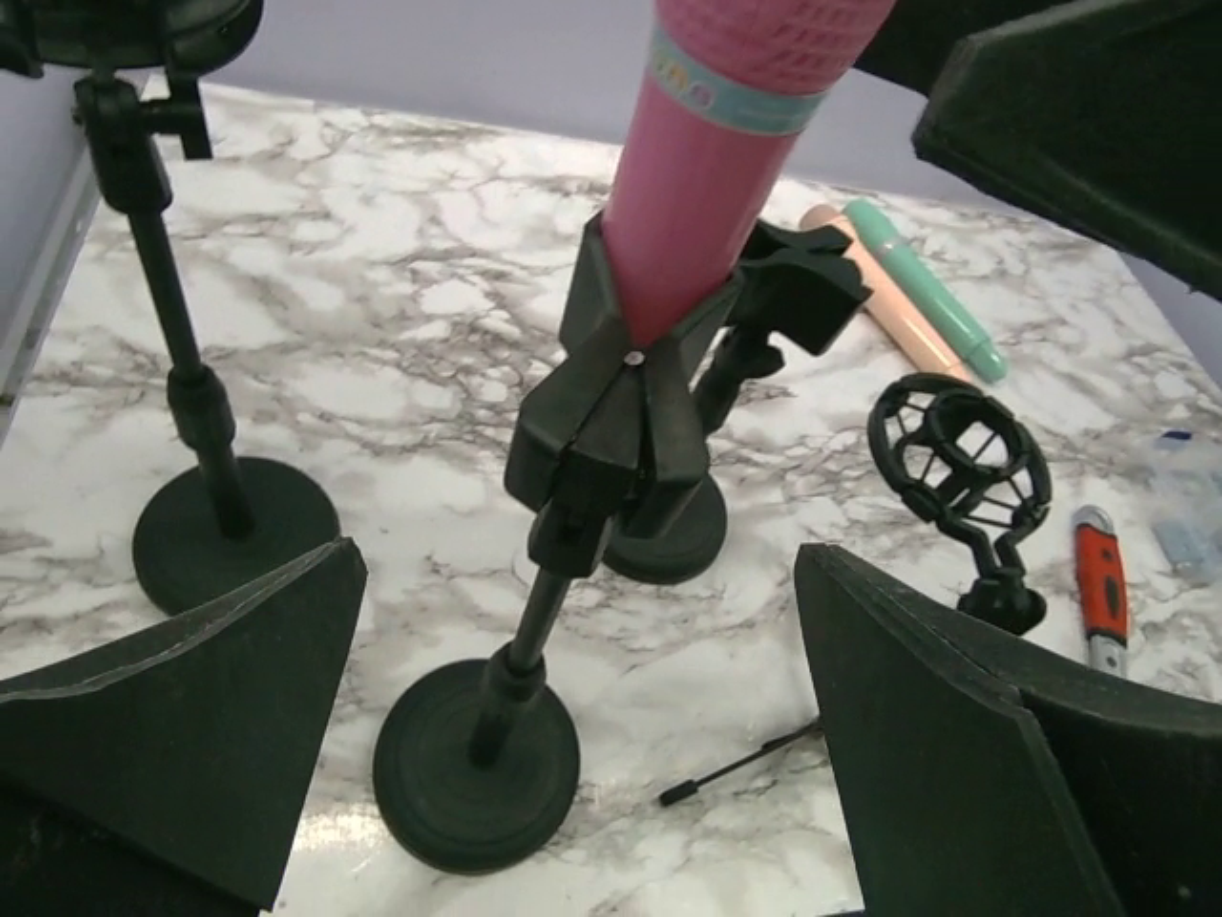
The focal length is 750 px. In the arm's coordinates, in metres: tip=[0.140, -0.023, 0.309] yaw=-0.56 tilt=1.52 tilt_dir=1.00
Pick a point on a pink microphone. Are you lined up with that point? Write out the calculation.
Pink microphone: at (739, 71)
Where the gripper would land, going straight down: (456, 837)
Offset right in the picture ~ 0.009 m
Offset up in the picture ~ 0.060 m
Picture right, in the arm's axes = (cos(yaw), sin(yaw)) = (cos(-0.56), sin(-0.56)) = (0.847, -0.531)
Picture up, in the arm's axes = (-sin(yaw), cos(yaw)) = (0.531, 0.847)
Move = offset right * picture right + offset up * picture up = 0.009 * (0.847, -0.531) + 0.060 * (0.531, 0.847) = (0.039, 0.046) m
New position = tip + move = (0.140, -0.023) + (0.039, 0.046) = (0.179, 0.023) m
Length of the move = sqrt(0.039**2 + 0.046**2) = 0.060 m
Lined up (within 0.02 m)? 0.060 >= 0.02, so no
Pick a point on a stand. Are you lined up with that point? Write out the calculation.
Stand: at (478, 759)
Where the gripper would land, going straight down: (456, 837)
Offset right in the picture ~ 0.005 m
Offset up in the picture ~ 0.036 m
Picture right, in the arm's axes = (cos(yaw), sin(yaw)) = (cos(-0.56), sin(-0.56)) = (0.847, -0.531)
Picture up, in the arm's axes = (-sin(yaw), cos(yaw)) = (0.531, 0.847)
Move = offset right * picture right + offset up * picture up = 0.005 * (0.847, -0.531) + 0.036 * (0.531, 0.847) = (0.023, 0.028) m
New position = tip + move = (0.140, -0.023) + (0.023, 0.028) = (0.163, 0.005) m
Length of the move = sqrt(0.023**2 + 0.028**2) = 0.036 m
Lined up (within 0.02 m)? 0.036 >= 0.02, so no
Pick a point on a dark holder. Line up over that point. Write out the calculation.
Dark holder: at (948, 478)
Where the gripper would land, going straight down: (456, 837)
Offset right in the picture ~ 0.197 m
Offset up in the picture ~ 0.133 m
Picture right, in the arm's axes = (cos(yaw), sin(yaw)) = (cos(-0.56), sin(-0.56)) = (0.847, -0.531)
Picture up, in the arm's axes = (-sin(yaw), cos(yaw)) = (0.531, 0.847)
Move = offset right * picture right + offset up * picture up = 0.197 * (0.847, -0.531) + 0.133 * (0.531, 0.847) = (0.237, 0.008) m
New position = tip + move = (0.140, -0.023) + (0.237, 0.008) = (0.377, -0.015) m
Length of the move = sqrt(0.237**2 + 0.008**2) = 0.237 m
Lined up to begin with (within 0.02 m)? 0.237 >= 0.02, so no
